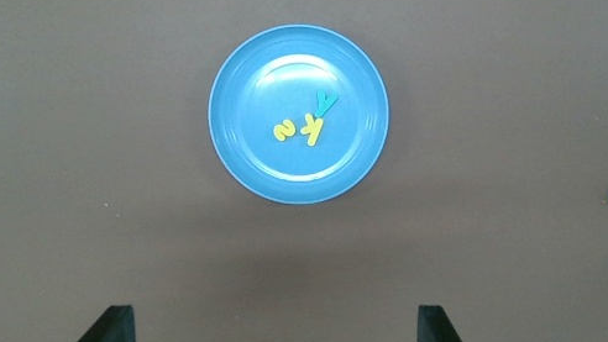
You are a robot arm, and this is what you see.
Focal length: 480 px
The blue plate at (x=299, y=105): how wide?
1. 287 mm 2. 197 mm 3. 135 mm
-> 2.
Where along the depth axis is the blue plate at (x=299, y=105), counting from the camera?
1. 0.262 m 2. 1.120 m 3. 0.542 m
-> 3.
